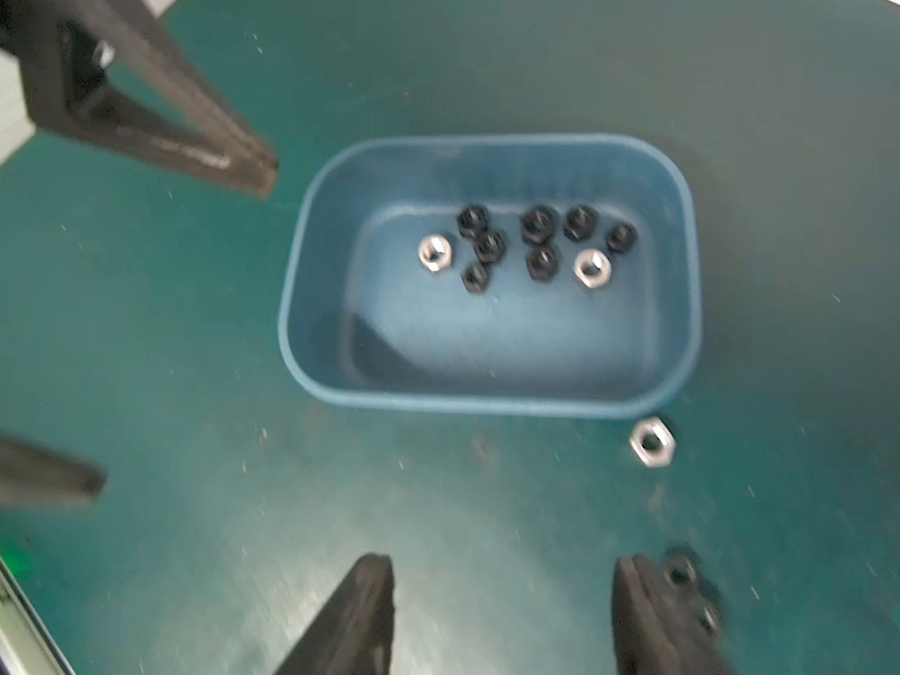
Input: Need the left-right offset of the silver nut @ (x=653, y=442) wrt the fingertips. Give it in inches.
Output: About 4.1 in to the right.
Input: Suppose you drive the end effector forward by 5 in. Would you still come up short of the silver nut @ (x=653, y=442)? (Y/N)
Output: Y
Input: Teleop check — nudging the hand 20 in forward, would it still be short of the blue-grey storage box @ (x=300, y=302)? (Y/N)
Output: N
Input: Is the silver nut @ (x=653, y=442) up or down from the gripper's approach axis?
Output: To aim directly at the silver nut @ (x=653, y=442), the end effector must shift, in its own frame, down.
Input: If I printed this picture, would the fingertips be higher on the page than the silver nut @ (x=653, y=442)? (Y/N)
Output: N.
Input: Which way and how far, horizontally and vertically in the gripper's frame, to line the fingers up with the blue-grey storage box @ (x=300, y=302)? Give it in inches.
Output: Move the gripper 4.9 in to the left and 2.0 in down.
